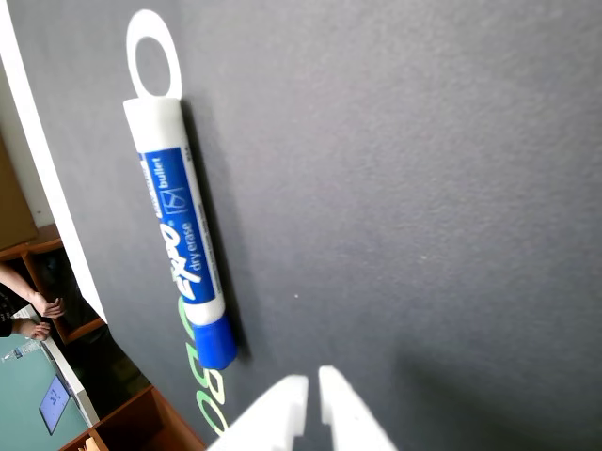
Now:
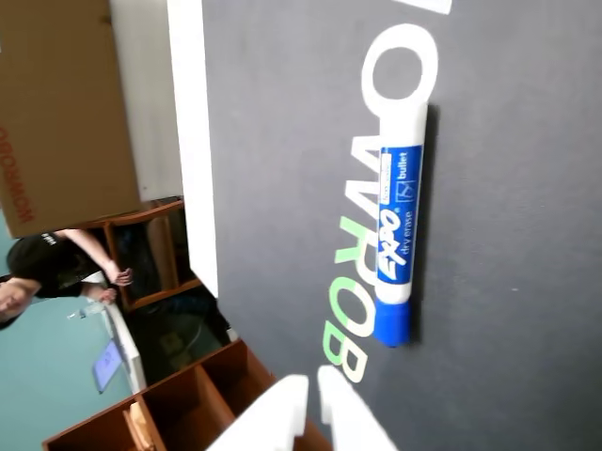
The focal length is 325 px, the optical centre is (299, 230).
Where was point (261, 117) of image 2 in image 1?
[79, 126]
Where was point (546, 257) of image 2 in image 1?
[307, 260]
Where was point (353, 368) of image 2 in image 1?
[216, 390]
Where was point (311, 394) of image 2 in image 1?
[198, 418]
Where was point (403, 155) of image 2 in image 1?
[156, 161]
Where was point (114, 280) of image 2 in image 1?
[43, 313]
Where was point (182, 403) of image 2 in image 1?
[142, 429]
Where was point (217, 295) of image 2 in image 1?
[107, 323]
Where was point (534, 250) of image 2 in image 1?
[297, 253]
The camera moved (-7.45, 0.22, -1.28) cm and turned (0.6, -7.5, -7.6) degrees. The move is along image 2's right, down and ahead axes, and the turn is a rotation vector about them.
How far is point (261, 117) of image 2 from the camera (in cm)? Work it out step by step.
Match in image 1: (79, 126)
Lens distortion: small
Without the rotation = (79, 126) rotated by (-0.6, 7.5, 7.6) degrees = (151, 114)
Parallax in x = 151 − 261 = -110 px
Pixels from centre = 151 − 299 = -148 px
Depth = (focal length × move right − pixels from centre × move ahead) / parallax = (325 × (-7.45) − (-148) × (-1.28)) / (-110) = (-2421.25 − 189.44) / (-110) = -2610.69 / (-110) = 23.7 cm
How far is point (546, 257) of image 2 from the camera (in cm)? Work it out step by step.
Match in image 1: (307, 260)
Lens distortion: small
Without the rotation = (307, 260) rotated by (-0.6, 7.5, 7.6) degrees = (346, 267)
Parallax in x = 346 − 546 = -200 px
Pixels from centre = 346 − 299 = 47 px
Depth = (focal length × move right − pixels from centre × move ahead) / parallax = (325 × (-7.45) − 47 × (-1.28)) / (-200) = (-2421.25 − (-60.16)) / (-200) = -2361.09 / (-200) = 11.8 cm
